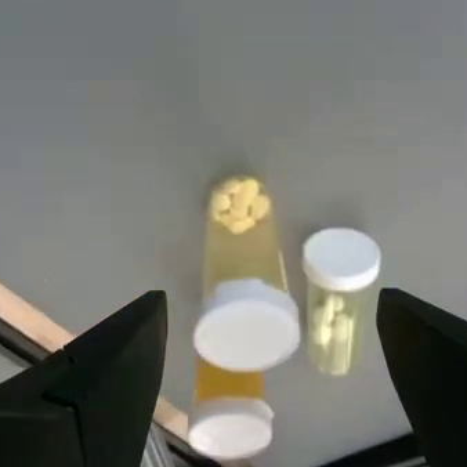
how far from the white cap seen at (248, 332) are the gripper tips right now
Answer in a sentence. The gap from the gripper tips to the white cap seen at (248, 332) is around 0.9 centimetres.
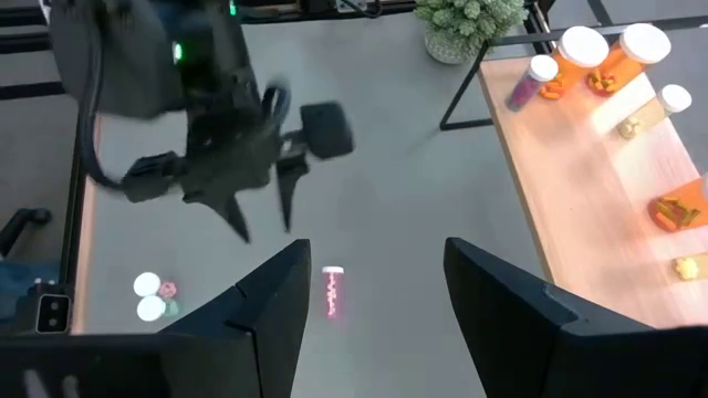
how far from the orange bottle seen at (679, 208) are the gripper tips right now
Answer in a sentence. The gap from the gripper tips to the orange bottle seen at (679, 208) is around 37.4 centimetres.
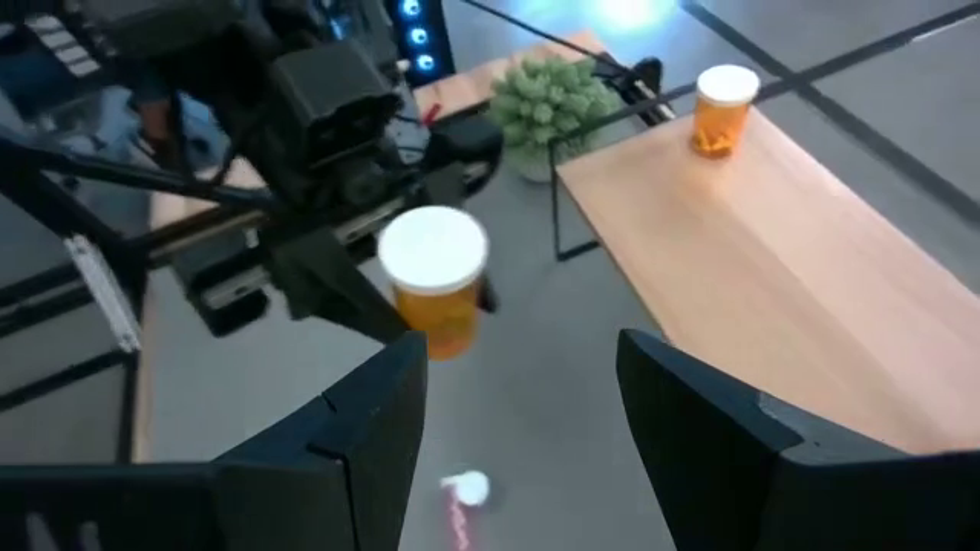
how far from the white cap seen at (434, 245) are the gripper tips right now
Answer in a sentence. The gap from the gripper tips to the white cap seen at (434, 245) is around 11.1 centimetres.
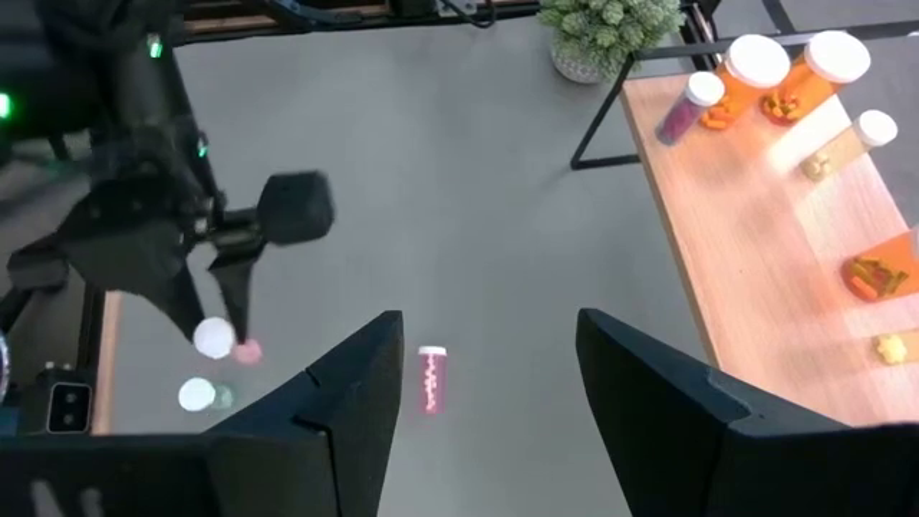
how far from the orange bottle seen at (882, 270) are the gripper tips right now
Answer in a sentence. The gap from the gripper tips to the orange bottle seen at (882, 270) is around 37.7 centimetres.
